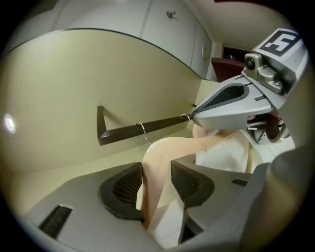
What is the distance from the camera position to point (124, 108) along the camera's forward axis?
0.32m

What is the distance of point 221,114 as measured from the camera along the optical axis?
0.229ft

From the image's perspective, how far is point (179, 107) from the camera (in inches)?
23.35

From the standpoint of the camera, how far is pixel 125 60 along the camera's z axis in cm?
22.6

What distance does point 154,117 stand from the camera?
0.47 metres

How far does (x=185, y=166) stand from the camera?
7.3 centimetres

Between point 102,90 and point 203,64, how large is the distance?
1079mm

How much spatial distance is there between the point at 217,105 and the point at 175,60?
17.69 inches

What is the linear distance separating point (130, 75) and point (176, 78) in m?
0.30

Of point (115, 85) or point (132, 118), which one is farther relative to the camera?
point (132, 118)

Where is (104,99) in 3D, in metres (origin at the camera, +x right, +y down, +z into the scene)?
(-0.207, -0.102, 0.252)

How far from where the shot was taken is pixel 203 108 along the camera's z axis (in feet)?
0.31

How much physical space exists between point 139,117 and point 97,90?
24.0 cm

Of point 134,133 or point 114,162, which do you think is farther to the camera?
point 114,162

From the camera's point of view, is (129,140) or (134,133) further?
(129,140)

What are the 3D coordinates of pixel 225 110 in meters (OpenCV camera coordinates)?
(0.079, -0.018, 0.067)

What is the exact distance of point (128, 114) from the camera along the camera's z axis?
1.149 ft
